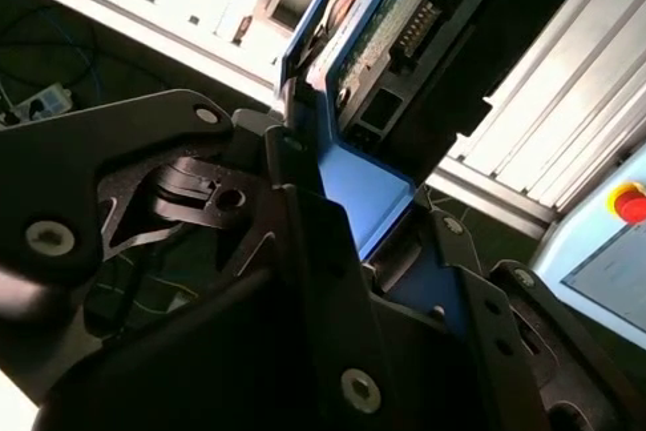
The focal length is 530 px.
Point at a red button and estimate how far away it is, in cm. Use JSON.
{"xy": [634, 206], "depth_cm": 46.5}
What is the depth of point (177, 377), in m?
0.065
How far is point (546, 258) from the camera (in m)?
0.519
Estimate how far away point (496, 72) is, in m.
0.124
